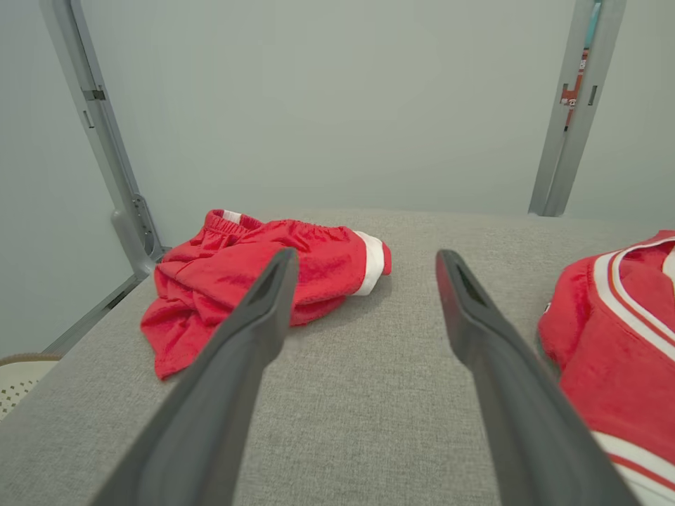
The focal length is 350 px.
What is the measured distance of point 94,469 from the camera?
0.200 m

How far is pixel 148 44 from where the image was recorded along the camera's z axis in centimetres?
68.5

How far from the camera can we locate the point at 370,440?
0.658 feet

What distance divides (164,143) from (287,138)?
302 millimetres

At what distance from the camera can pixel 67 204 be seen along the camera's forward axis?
66.3 cm

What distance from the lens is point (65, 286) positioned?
2.217ft

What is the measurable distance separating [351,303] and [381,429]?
10.8cm

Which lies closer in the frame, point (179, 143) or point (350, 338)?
point (350, 338)

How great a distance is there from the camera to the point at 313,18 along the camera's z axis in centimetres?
60.6

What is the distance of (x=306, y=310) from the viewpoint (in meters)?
0.263

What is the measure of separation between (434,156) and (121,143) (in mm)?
725

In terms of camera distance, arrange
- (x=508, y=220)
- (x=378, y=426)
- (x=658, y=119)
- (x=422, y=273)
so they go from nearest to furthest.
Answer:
(x=378, y=426)
(x=422, y=273)
(x=508, y=220)
(x=658, y=119)

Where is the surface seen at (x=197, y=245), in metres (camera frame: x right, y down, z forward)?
(-0.144, -0.008, 0.356)

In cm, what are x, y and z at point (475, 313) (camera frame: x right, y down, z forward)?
(3.3, 1.5, 8.1)

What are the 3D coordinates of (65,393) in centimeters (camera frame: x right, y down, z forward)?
(-19.9, 10.3, 25.2)

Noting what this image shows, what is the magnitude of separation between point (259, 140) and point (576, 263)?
0.661m

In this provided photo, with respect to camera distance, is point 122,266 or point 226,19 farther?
point 122,266

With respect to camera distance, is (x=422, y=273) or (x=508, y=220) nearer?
(x=422, y=273)

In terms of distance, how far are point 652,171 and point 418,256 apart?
2.045 feet

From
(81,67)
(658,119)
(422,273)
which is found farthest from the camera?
(81,67)

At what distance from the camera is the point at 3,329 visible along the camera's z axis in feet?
1.863

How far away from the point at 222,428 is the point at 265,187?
30.68 inches

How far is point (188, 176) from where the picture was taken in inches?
32.72
